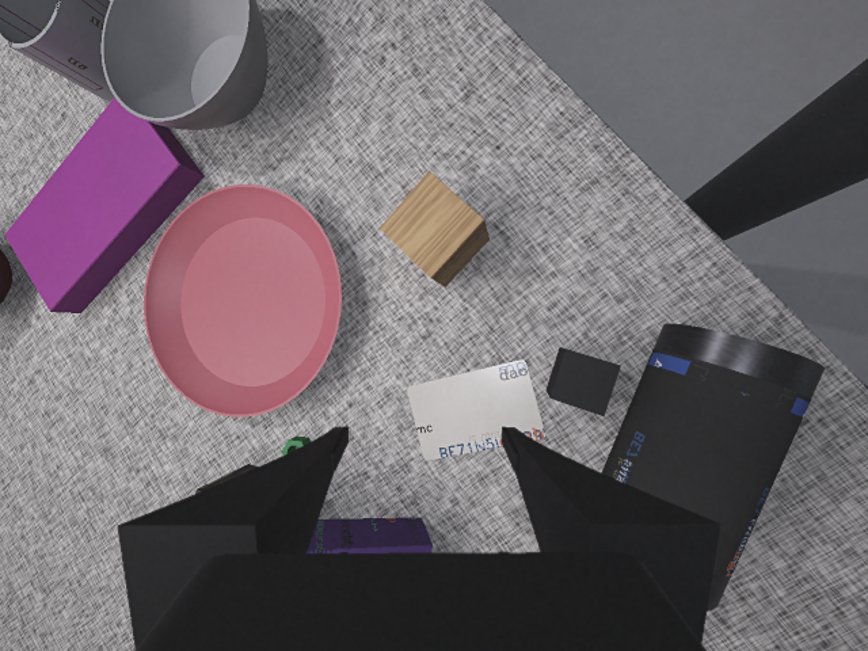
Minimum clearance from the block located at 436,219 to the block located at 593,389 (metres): 0.084
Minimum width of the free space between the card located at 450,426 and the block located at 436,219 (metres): 0.062
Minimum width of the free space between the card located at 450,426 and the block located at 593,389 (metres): 0.008
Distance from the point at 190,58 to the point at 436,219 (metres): 0.278
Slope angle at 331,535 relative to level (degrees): 90
